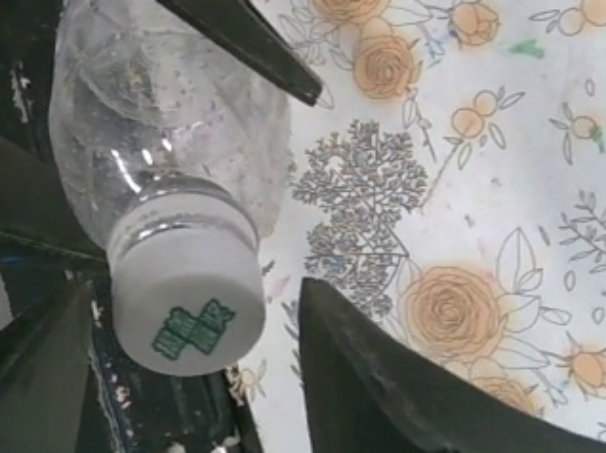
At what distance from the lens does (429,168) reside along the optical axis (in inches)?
12.41

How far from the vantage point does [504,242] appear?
12.03 inches

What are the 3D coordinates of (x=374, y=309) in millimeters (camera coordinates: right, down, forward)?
(30, 35, 331)

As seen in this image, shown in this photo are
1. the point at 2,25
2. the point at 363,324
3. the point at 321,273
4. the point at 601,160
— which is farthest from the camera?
the point at 2,25

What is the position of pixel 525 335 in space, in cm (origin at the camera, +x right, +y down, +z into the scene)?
(8.5, 4.2, 30.5)

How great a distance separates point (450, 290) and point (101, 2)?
0.619ft

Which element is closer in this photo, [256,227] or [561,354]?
[256,227]

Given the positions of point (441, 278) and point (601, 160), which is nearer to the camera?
point (601, 160)

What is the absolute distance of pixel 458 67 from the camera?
0.31 m

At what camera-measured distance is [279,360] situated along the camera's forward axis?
0.35m

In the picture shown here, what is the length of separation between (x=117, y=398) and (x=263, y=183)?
0.883ft

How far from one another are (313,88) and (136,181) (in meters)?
0.05

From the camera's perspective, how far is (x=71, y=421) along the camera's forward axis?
12.5cm

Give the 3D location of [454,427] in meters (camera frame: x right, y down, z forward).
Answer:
(0.015, 0.020, 0.080)

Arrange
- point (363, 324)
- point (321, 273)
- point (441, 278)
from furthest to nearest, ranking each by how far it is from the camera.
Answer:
point (321, 273) → point (441, 278) → point (363, 324)

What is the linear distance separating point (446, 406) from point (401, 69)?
246 millimetres

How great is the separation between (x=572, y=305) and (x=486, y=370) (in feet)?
0.14

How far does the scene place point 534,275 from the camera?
30.1 cm

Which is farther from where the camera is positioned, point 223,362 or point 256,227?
point 256,227

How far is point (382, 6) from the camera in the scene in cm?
31.7

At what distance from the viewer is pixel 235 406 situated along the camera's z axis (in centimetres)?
38.3

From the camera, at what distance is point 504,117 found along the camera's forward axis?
301 mm

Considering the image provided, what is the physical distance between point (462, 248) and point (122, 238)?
0.631ft
